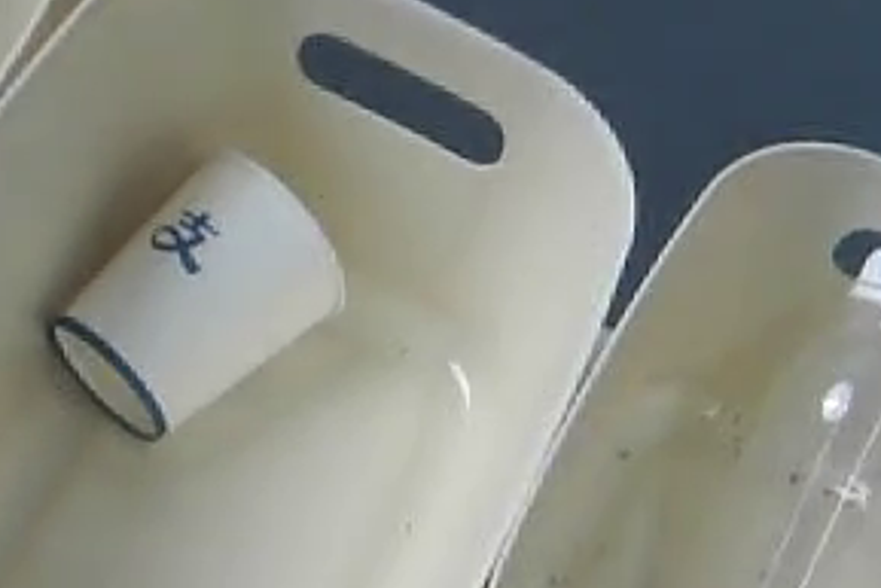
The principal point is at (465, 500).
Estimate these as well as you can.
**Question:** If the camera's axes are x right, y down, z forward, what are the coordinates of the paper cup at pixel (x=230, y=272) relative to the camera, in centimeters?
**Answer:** (-8.0, -7.6, 51.1)

